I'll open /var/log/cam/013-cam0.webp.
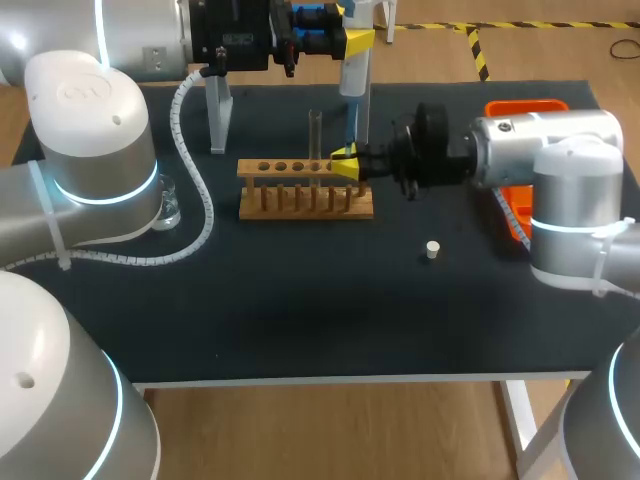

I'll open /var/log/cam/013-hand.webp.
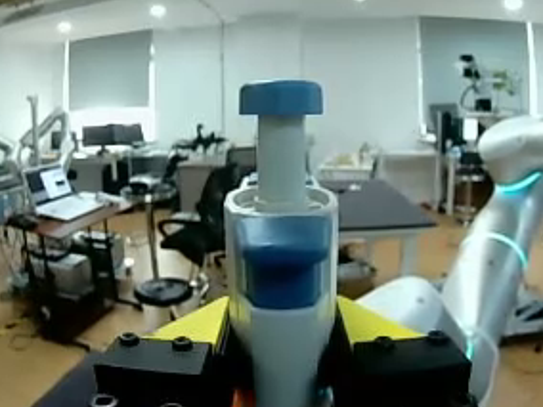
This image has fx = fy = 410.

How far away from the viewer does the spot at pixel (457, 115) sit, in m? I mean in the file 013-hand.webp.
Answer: 4.78 m
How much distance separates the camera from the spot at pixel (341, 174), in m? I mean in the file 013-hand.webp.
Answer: 3.41 m
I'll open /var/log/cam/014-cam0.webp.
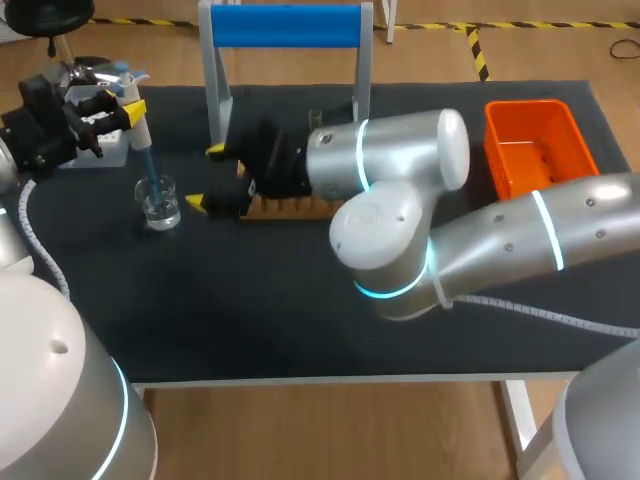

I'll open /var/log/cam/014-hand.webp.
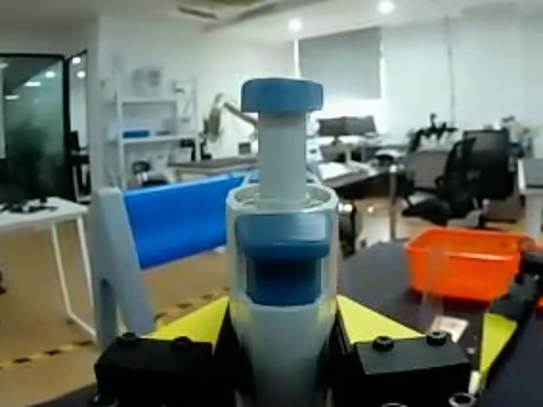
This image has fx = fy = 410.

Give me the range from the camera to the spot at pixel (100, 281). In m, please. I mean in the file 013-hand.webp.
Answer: 2.67 m
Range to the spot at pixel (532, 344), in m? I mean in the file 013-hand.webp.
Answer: 1.84 m
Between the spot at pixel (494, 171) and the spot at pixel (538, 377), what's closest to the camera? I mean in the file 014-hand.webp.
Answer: the spot at pixel (538, 377)
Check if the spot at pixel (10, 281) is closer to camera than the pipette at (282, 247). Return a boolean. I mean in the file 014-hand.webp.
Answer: false
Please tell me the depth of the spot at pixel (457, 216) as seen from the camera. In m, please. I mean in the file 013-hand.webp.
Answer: 4.51 m
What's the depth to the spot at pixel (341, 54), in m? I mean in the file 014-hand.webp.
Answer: 5.90 m
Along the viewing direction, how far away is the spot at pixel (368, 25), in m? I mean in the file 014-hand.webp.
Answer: 5.43 m
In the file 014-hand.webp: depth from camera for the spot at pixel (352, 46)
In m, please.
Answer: 5.75 m
